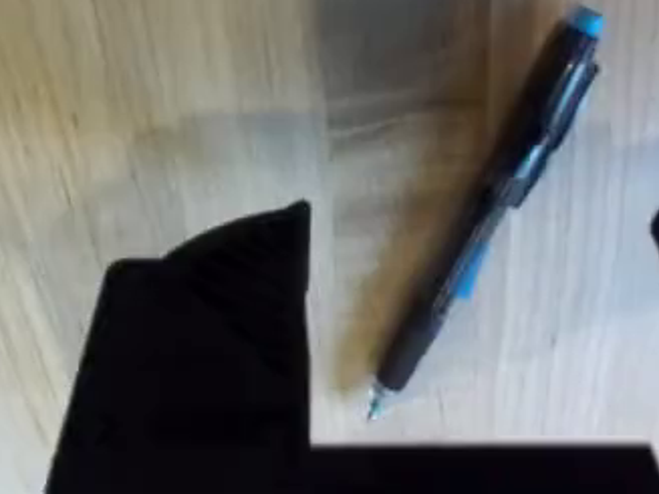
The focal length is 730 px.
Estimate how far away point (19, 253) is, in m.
0.23
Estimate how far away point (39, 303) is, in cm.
24.0
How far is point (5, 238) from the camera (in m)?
0.23
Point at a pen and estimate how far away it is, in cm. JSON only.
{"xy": [565, 71], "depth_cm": 20.0}
